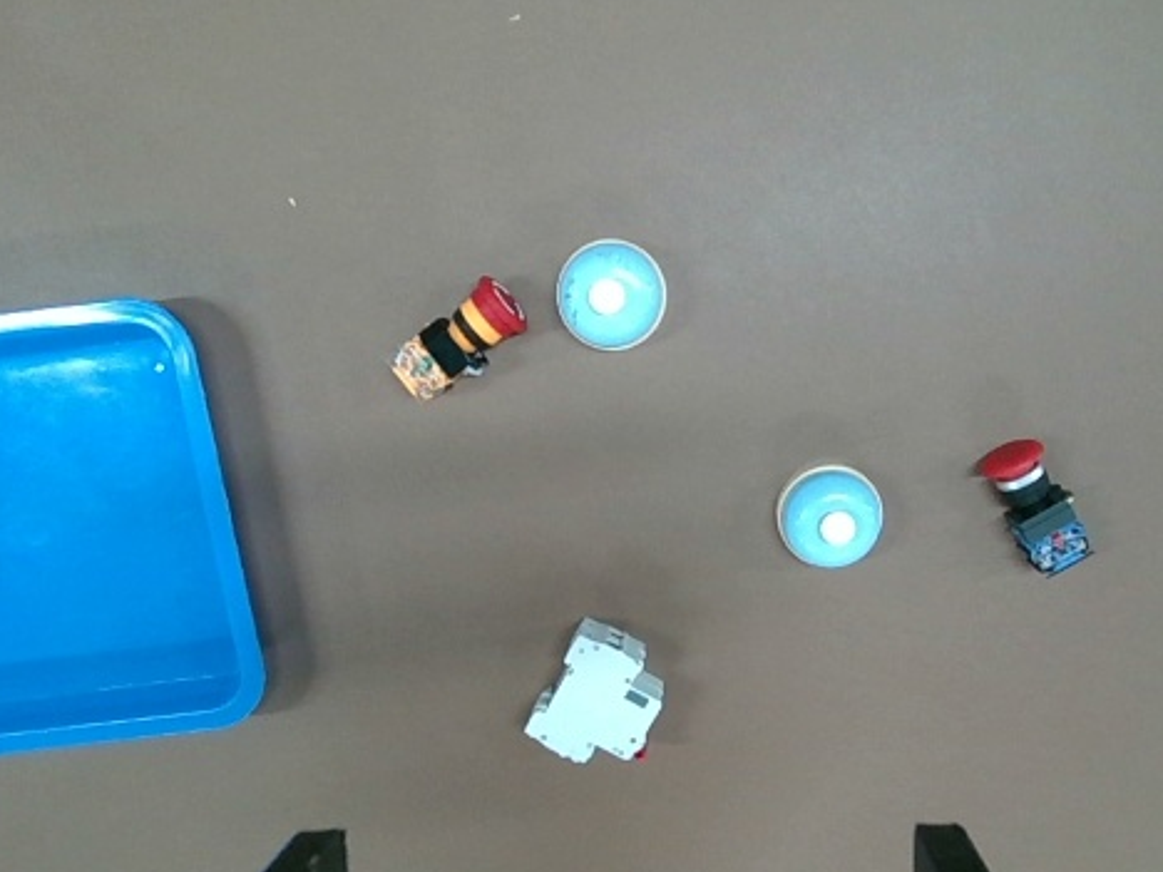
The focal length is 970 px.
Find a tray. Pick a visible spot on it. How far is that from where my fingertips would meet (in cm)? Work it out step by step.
Where the fingertips would meet: pixel (630, 845), depth ≈ 16.4 cm
Tray: pixel (73, 609), depth ≈ 60.9 cm
Forward = object depth − fingertip depth = 60.9 − 16.4 = 44.5 cm
Right of the fingertips ≈ -38.6 cm
Down from the fingertips ≈ 1.3 cm
Total distance = √(forward² + right² + down²) = √(44.5² + (-38.6)² + 1.3²) = 58.9 cm
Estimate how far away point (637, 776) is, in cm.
63.3
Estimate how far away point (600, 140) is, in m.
0.551
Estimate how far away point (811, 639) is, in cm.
61.3
